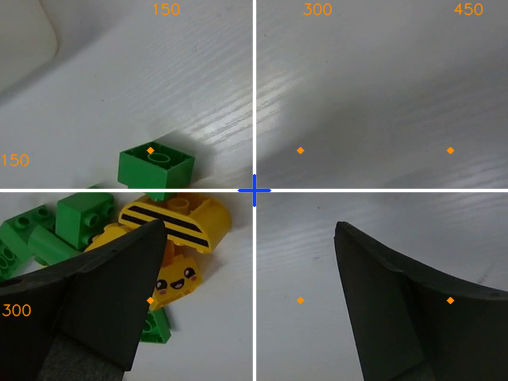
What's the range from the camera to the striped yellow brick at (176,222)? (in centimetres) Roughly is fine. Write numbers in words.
eighteen centimetres
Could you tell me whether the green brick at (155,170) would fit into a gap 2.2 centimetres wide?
no
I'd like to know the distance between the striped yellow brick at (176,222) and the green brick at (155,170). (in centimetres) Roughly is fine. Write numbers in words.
three centimetres
